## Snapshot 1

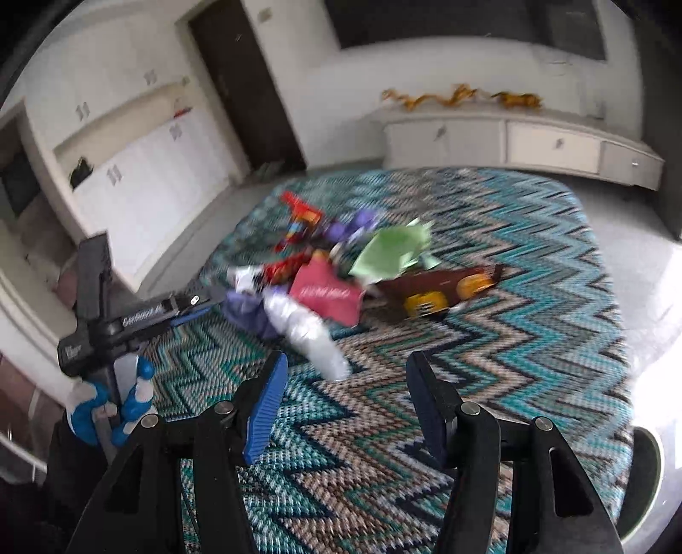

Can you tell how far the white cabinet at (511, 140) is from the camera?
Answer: Roughly 91.9 centimeters from the viewpoint.
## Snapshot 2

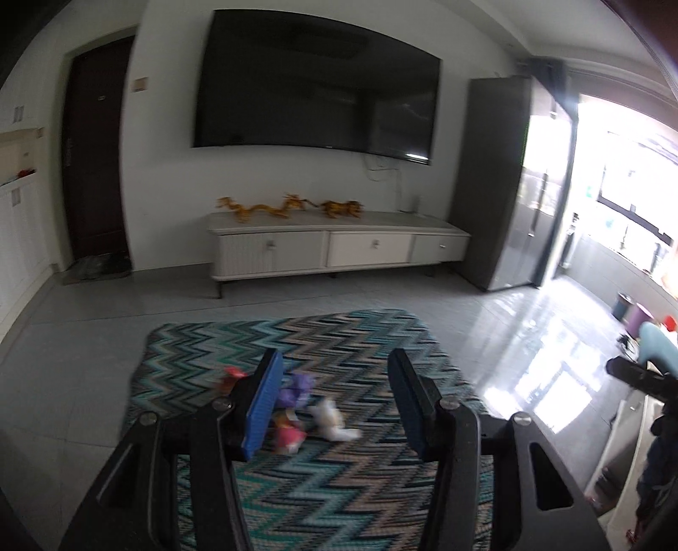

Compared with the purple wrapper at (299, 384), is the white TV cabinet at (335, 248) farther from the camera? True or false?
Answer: true
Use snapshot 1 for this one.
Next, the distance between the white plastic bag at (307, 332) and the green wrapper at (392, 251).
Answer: It's about 10.0 centimeters.
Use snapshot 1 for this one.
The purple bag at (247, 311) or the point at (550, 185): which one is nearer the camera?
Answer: Looks like the purple bag at (247, 311).
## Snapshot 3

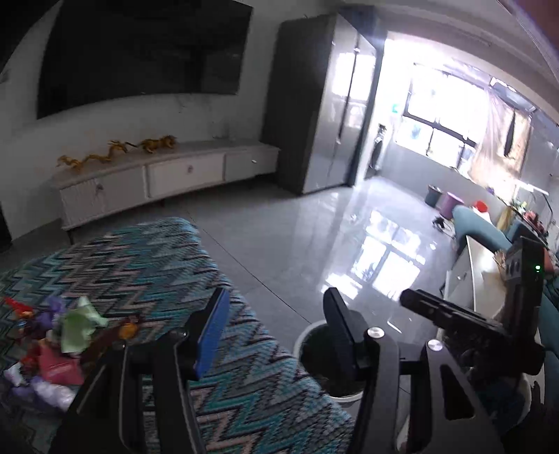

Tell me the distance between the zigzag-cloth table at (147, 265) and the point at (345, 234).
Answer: I'd say 136.4 centimeters.
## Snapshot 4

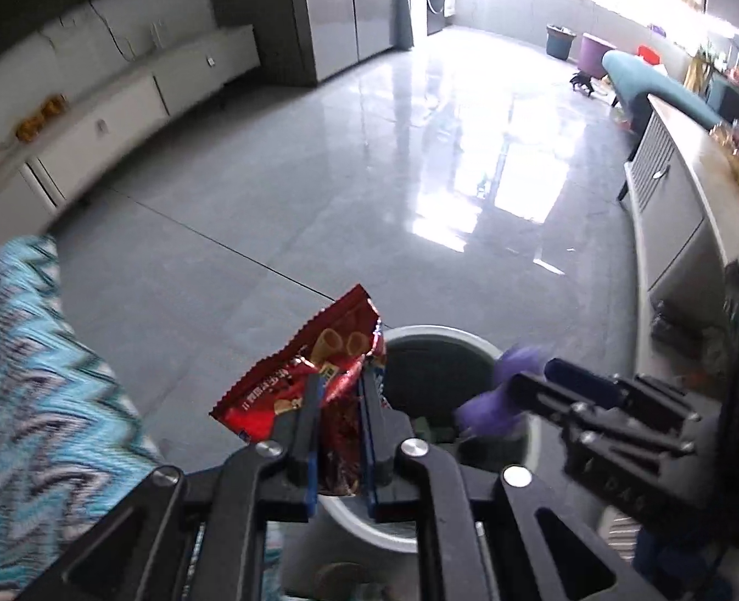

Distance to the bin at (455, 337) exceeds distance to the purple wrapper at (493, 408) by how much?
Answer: Just about 19.9 centimeters.
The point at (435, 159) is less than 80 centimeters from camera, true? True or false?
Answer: false
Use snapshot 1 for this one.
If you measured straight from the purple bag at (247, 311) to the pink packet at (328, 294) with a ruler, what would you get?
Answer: About 8.3 centimeters apart.
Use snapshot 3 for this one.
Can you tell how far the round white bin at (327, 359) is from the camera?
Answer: Depth: 58.2 centimeters.
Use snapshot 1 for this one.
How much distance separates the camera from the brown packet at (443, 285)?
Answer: Depth: 19.6 centimeters.
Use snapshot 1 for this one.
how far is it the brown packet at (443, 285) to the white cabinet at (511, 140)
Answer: I get 123.4 centimeters.
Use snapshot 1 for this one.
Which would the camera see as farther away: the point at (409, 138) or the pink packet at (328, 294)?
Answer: It's the point at (409, 138).
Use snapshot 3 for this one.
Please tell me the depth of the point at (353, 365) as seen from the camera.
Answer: I'd say 6.6 centimeters.
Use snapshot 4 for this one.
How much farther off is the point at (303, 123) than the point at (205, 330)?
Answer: The point at (303, 123) sits 49.3 centimeters further back.
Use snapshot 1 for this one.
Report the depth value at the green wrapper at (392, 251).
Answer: Close to 22.2 centimeters.
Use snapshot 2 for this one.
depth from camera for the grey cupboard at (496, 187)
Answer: 154.4 centimeters from the camera.
